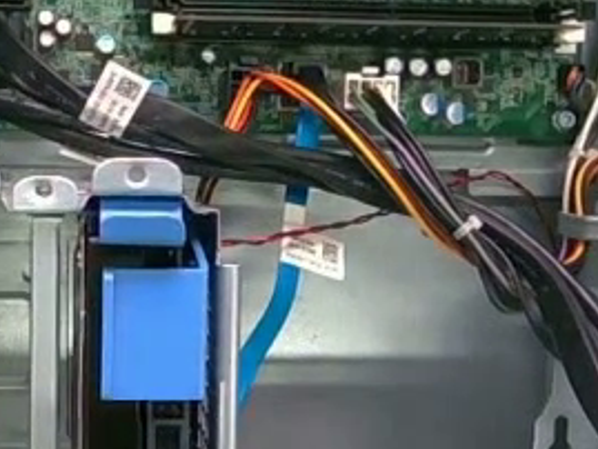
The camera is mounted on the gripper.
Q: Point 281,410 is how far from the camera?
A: about 34.6 cm
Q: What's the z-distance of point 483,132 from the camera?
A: about 33.8 cm
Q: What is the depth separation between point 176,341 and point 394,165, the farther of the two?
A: about 10.3 cm
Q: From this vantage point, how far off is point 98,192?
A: about 16.7 cm
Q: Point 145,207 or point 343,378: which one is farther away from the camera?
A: point 343,378
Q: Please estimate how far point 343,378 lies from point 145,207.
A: about 19.7 cm
